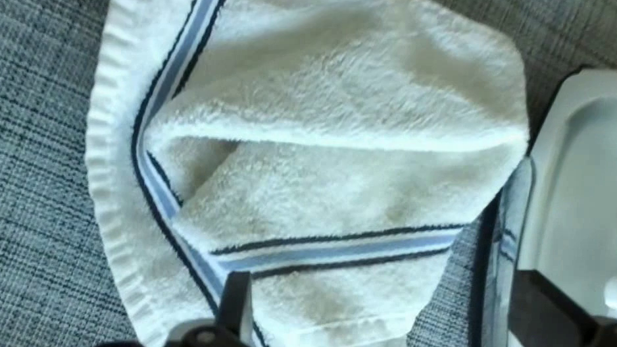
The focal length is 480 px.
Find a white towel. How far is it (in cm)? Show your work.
Position in the image: (308, 126)
Edges: (88, 123), (477, 215)
Size in pixels = sqrt((477 - 88)^2 + (215 - 123)^2) = 400 px
Physical size: about 19.4 cm
Distance from the camera = focal length * physical size / size in pixels = 480 * 19.4 / 400 = 23.3 cm
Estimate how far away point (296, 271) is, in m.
0.227
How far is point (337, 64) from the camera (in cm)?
23.0
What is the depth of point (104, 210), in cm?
20.8
